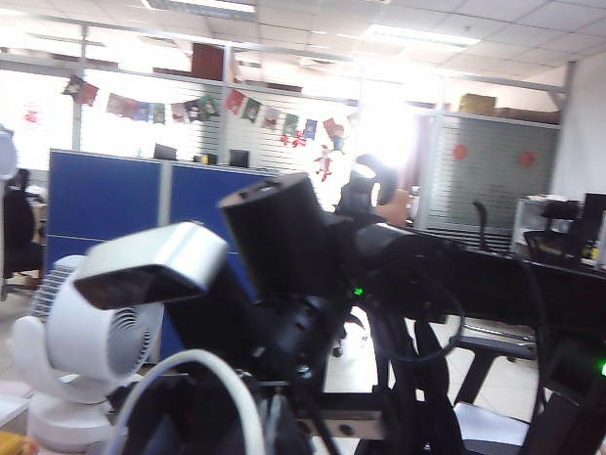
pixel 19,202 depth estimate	3.3 m.
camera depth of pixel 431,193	5.0 m.
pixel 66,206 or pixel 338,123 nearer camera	Pixel 66,206.
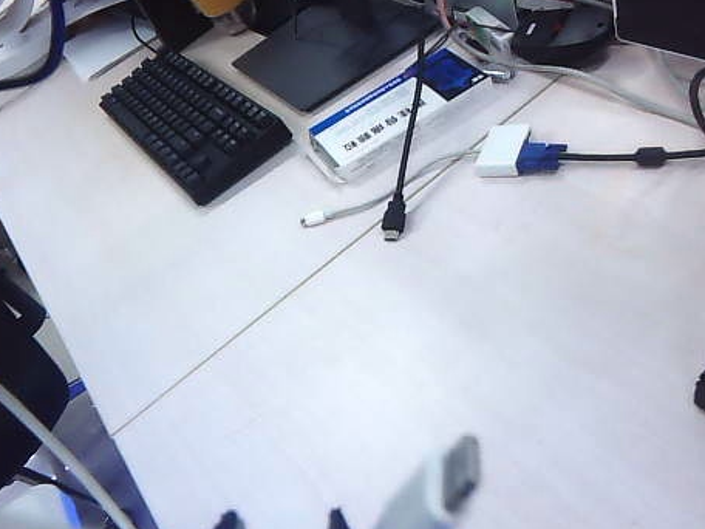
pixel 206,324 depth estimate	0.7 m.
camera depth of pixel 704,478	0.4 m.
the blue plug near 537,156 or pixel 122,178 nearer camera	The blue plug near 537,156.
